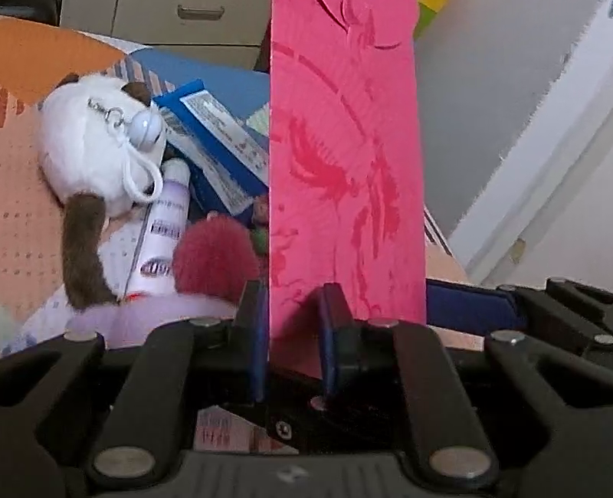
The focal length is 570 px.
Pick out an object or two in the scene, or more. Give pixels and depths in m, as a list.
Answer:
- tall pink paper envelope (344, 151): 0.187 m

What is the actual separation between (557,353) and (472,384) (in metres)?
0.02

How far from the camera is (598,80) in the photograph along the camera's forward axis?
2.049ft

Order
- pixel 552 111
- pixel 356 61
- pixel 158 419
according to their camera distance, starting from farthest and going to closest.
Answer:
1. pixel 552 111
2. pixel 356 61
3. pixel 158 419

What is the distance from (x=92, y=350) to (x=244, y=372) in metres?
0.03

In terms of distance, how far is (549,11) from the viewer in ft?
1.94

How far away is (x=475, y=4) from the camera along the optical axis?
68.7cm

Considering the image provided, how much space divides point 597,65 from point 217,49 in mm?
804

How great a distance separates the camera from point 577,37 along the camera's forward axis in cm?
56.8

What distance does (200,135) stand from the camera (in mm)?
355

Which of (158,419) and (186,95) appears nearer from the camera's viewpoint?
(158,419)

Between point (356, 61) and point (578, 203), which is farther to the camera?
point (578, 203)

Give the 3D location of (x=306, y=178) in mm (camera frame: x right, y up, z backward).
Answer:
(0, 21, -172)

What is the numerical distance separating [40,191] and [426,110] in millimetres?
608

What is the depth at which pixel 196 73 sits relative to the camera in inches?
18.08

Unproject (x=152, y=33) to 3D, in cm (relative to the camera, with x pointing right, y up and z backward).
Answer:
(-30.6, 42.0, -104.1)

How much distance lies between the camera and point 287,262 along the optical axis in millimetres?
161

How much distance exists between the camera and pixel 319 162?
0.18m
